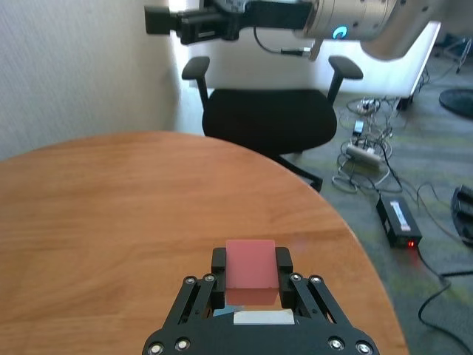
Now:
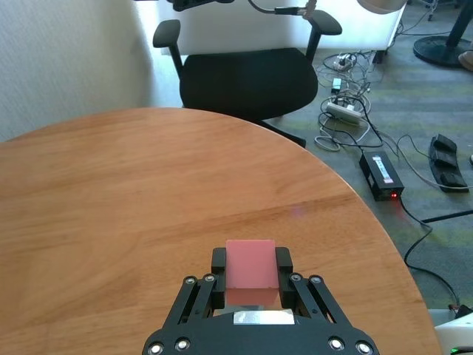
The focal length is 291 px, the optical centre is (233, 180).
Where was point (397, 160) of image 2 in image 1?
[416, 207]
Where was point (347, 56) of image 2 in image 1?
[371, 101]
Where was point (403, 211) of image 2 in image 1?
[421, 262]
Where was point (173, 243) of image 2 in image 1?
[163, 259]
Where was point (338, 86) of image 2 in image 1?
[360, 130]
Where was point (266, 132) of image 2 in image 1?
[269, 162]
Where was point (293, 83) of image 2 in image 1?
[312, 123]
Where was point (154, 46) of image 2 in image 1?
[183, 78]
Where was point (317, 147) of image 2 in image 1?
[334, 187]
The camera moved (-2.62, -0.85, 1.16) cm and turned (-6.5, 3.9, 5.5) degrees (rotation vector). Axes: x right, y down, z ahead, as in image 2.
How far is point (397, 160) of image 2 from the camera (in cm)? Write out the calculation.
In image 1: (416, 207)
Lens distortion: small
Corrected for the turn = (416, 207) rotated by (6.5, -3.9, -5.5) degrees = (389, 158)
Shift in x = 389 - 397 = -8 px, too small to triangulate
Depth by eye ≈ 138.9 cm
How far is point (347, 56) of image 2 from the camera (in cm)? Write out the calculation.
In image 1: (371, 101)
Lens distortion: small
Corrected for the turn = (371, 101) rotated by (6.5, -3.9, -5.5) degrees = (343, 55)
Shift in x = 343 - 347 = -4 px, too small to triangulate
Depth by eye ≈ 204.0 cm
